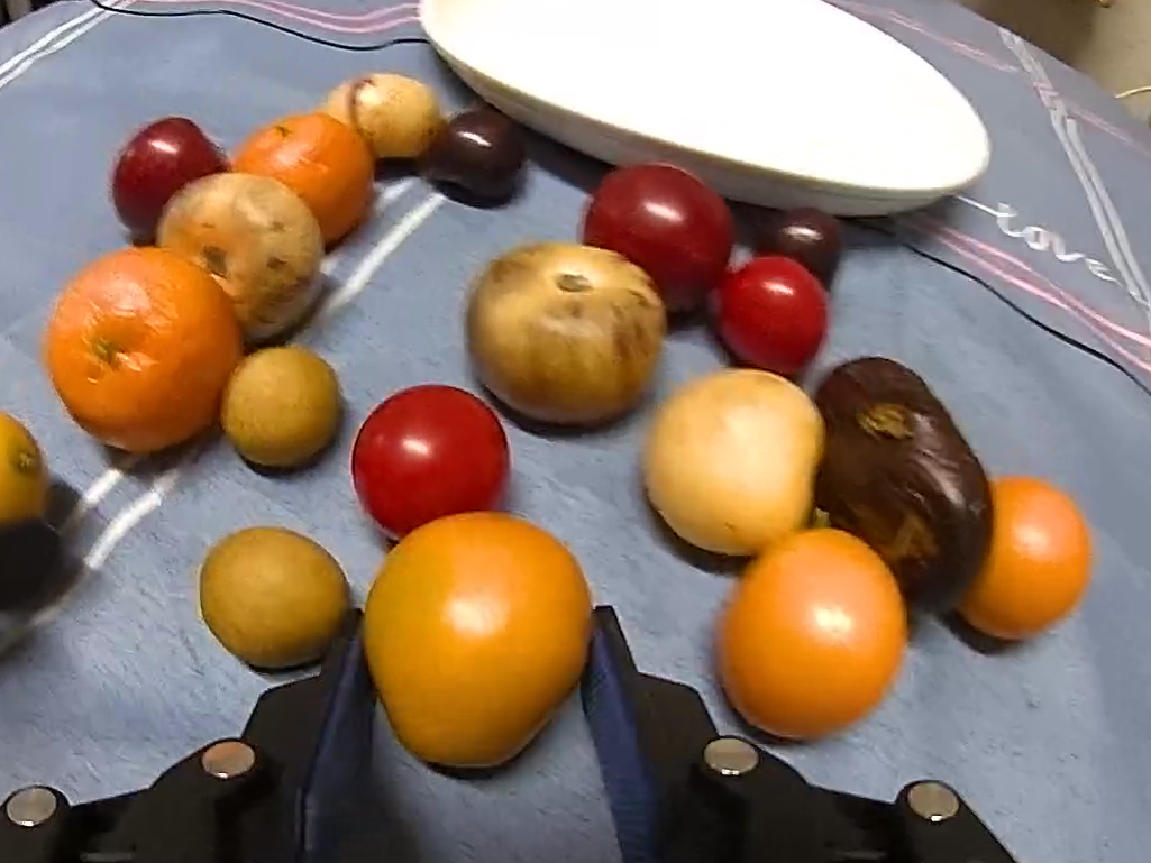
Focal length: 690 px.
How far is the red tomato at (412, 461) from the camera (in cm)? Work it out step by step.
True size ~ 3.0 cm
Edges: (352, 480), (504, 432)
Size in the image = sqrt((504 - 352)**2 + (480 - 432)**2) = 159 px
Depth = focal length * true size / size in the image = 690 * 3.0 / 159 = 13.0 cm
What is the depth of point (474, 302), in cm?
15.2
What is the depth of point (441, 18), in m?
0.250
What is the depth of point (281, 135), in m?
0.178
